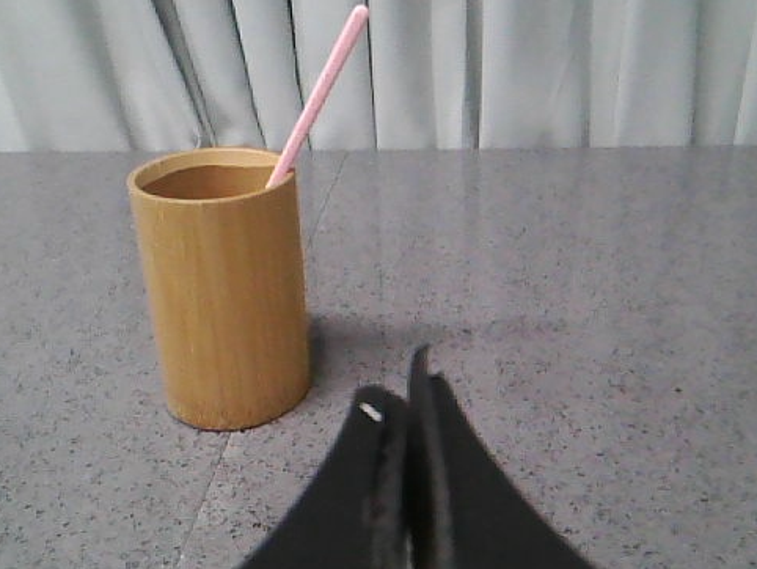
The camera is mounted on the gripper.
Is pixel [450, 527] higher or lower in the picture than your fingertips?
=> lower
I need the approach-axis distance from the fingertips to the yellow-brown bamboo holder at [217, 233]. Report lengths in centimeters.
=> 23.6
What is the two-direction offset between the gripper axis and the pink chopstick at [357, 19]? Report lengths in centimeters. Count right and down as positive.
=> (-2.0, -3.6)
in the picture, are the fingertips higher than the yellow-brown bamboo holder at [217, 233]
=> no
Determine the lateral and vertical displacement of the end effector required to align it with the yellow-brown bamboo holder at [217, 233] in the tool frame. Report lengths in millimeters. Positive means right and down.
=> (-84, 56)
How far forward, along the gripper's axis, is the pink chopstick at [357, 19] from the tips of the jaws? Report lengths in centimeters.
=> 27.6
